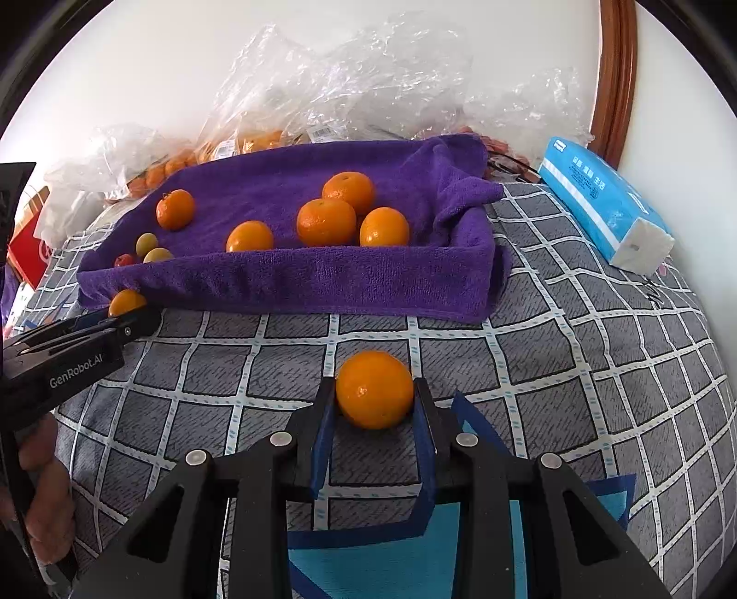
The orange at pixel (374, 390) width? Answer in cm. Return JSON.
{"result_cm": 3.0}

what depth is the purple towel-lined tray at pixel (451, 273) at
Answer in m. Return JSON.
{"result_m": 0.137}

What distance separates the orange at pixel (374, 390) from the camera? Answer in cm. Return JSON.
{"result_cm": 10.0}

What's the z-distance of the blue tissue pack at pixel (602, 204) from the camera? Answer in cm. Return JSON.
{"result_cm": 17.0}

